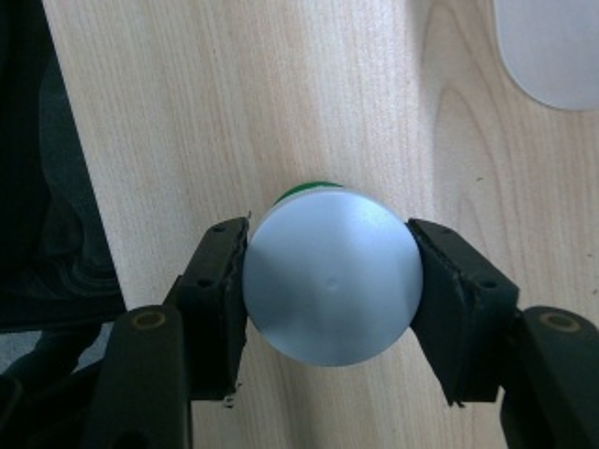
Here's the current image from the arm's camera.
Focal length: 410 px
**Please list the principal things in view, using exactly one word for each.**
Gripper, container, table

**What's the distance from my viewpoint to point (195, 141)? Report lengths in centimeters. Answer in a sentence.**
Its depth is about 14.7 centimeters.

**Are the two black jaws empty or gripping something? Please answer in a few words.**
Gripping something

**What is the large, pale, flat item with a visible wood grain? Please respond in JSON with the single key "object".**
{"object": "table"}

